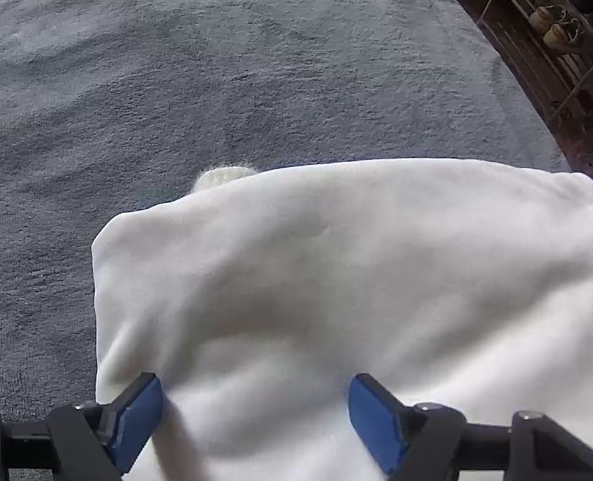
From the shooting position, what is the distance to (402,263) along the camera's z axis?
0.174 metres

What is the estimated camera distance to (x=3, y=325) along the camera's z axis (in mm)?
304

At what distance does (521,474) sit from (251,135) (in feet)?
1.210

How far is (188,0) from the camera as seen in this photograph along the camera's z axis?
0.471m

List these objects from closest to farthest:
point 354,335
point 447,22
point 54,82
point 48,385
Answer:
point 354,335 → point 48,385 → point 54,82 → point 447,22

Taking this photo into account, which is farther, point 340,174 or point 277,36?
point 277,36

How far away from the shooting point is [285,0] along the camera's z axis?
494mm

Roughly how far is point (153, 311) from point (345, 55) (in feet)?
1.290

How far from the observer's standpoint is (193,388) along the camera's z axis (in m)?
0.152

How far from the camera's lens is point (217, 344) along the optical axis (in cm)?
15.8

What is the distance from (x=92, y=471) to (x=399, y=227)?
141 millimetres

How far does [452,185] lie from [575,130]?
1294 millimetres

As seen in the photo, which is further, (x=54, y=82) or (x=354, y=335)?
(x=54, y=82)

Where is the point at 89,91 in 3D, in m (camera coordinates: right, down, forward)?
(-0.195, -0.147, 0.403)

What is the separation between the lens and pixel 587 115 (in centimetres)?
122.7

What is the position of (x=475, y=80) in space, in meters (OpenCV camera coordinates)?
(0.209, -0.186, 0.491)

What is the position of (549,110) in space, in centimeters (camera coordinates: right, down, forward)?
(76.5, -40.0, 122.0)

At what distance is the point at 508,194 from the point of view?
0.630 ft

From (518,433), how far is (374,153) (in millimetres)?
352

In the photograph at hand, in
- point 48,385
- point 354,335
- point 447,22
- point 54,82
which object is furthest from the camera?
point 447,22

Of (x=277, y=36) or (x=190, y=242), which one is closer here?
(x=190, y=242)

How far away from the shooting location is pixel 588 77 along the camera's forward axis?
1123mm

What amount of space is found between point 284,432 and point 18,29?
520mm
